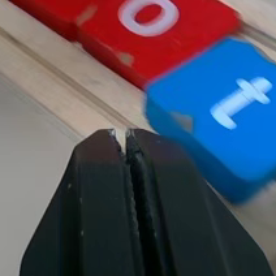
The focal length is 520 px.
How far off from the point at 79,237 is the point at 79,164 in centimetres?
1.5

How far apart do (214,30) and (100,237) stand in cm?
7.8

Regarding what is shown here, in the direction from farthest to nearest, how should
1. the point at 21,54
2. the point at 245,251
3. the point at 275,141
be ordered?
1. the point at 21,54
2. the point at 275,141
3. the point at 245,251

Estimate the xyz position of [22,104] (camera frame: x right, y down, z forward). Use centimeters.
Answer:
(-3.0, -0.9, 13.0)

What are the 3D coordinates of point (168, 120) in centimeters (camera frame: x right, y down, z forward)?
(0.7, -0.4, 11.8)

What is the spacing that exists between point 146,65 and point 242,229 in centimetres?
5.8

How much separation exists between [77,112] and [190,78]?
2.9cm

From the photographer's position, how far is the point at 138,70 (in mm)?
124

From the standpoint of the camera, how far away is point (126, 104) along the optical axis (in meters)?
0.127

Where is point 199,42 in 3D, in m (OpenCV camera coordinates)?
(0.015, -0.024, 0.128)

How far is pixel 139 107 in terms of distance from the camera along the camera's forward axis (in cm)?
12.7

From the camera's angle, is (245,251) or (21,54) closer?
(245,251)

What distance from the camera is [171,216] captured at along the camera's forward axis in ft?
0.235

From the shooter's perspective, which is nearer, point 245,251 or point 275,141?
point 245,251

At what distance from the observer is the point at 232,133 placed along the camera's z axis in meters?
0.114

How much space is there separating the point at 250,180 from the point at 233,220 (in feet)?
0.105

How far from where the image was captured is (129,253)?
0.064 m

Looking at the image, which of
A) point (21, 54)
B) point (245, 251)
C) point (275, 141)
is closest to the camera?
point (245, 251)

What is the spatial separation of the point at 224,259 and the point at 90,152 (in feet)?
0.092

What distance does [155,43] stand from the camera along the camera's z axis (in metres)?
0.128

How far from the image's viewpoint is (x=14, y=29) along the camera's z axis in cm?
14.2

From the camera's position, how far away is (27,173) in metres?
0.121

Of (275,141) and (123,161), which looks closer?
(123,161)
